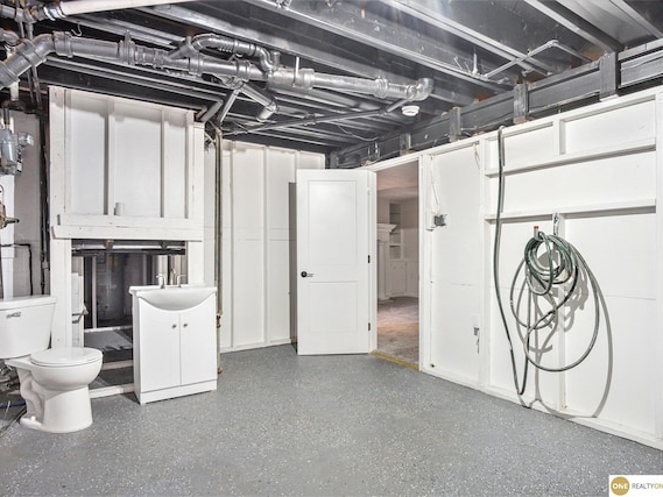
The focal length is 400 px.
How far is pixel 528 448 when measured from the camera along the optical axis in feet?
7.58

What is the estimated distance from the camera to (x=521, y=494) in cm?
189

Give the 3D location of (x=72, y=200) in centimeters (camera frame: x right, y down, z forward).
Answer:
(-195, -36, 294)

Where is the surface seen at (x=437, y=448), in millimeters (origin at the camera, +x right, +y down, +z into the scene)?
(607, 1151, 2298)

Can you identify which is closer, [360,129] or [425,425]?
[425,425]

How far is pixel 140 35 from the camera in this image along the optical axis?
2306 mm

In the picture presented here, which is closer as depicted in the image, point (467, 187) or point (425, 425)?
point (425, 425)

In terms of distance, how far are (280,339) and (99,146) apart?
2.76 m

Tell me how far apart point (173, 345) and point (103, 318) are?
2224 millimetres

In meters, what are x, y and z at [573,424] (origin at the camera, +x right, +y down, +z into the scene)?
(1.58, 1.15, 2.64)

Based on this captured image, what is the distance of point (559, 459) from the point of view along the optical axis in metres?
2.20

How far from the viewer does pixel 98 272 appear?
4.58 meters

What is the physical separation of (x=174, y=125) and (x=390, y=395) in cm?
285

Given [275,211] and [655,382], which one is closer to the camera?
[655,382]

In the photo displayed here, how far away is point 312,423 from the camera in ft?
8.55

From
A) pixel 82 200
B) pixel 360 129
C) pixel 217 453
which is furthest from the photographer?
pixel 360 129

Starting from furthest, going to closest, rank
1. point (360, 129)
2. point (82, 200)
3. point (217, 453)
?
point (360, 129) → point (82, 200) → point (217, 453)

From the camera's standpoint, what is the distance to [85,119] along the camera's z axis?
297 centimetres

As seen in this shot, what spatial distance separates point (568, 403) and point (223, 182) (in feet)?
12.1

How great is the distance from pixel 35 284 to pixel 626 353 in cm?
444

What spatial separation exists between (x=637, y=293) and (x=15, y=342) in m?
4.05

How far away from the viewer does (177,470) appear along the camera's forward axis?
205 cm

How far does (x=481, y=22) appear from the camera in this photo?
2382 mm
